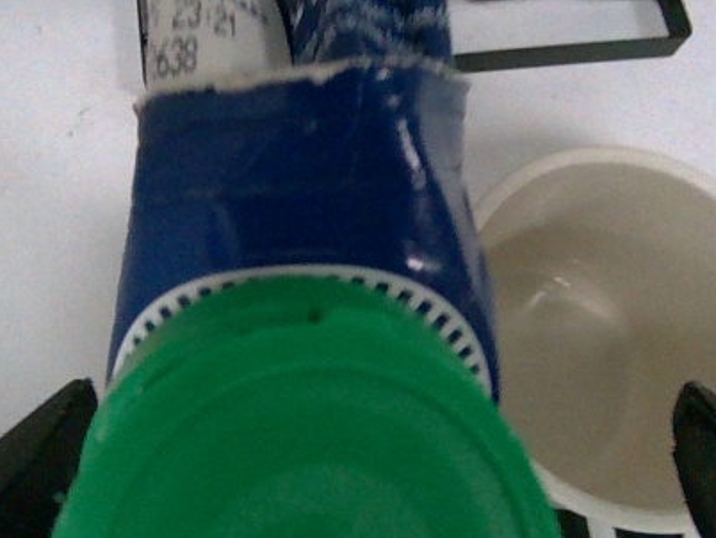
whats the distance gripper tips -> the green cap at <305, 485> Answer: around 4.7 cm
